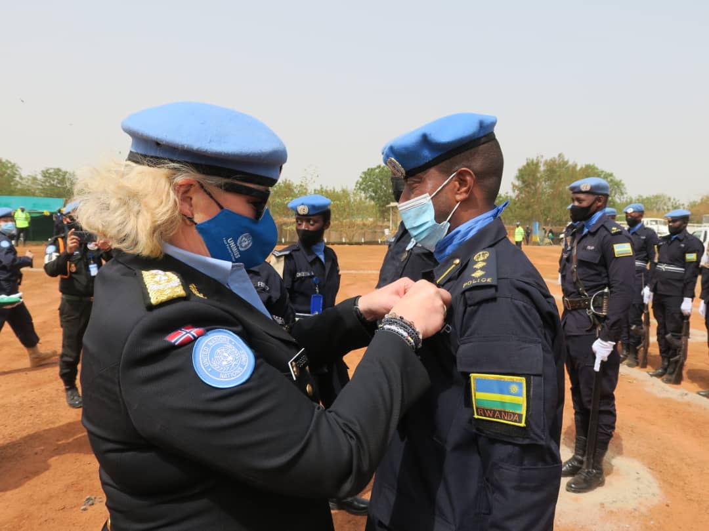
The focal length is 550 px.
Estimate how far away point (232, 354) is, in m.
0.645
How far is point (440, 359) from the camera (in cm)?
89.6
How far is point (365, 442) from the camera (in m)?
0.653
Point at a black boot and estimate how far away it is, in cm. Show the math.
Location: (589, 476)
Endpoints: (574, 492), (605, 450)
Size in the image = √((605 − 574)² + (492 − 450)²) = 52 px
True size ≈ 18.9 cm
Depth = focal length × true size / size in the image = 550 × 18.9 / 52 = 199.9 cm
